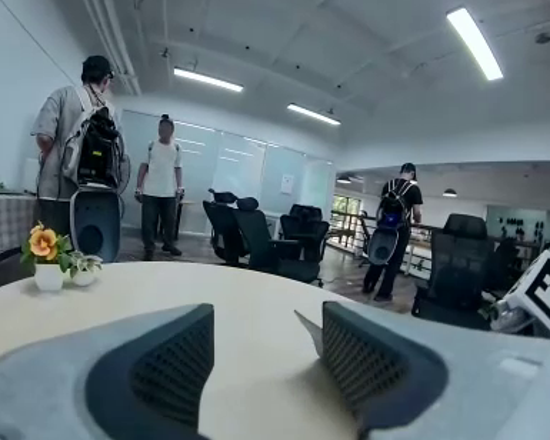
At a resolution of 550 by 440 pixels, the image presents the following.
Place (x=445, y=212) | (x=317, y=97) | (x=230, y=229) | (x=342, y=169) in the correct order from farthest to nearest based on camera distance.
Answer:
1. (x=445, y=212)
2. (x=342, y=169)
3. (x=317, y=97)
4. (x=230, y=229)

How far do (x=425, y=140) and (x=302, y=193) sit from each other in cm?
300.8

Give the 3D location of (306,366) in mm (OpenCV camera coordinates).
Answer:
(57, 264, 351)

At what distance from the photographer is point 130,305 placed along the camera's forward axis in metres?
0.41

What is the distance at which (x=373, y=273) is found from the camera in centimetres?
270.0

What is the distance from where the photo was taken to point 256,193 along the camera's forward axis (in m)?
4.85

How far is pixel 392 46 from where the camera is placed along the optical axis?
2473 mm

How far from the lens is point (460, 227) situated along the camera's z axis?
1.38m

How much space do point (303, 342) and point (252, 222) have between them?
1643 mm

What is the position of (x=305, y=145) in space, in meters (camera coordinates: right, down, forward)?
(0.768, -1.899, 5.223)

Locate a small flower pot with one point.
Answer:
(47, 256)

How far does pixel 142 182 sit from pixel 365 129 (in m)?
4.95

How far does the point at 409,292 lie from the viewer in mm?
2828

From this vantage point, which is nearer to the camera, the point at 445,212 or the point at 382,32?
the point at 382,32

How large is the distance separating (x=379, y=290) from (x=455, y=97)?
3650 mm

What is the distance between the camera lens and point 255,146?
4681 millimetres

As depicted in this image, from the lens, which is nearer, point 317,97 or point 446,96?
point 446,96

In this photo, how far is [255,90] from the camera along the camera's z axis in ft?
14.58
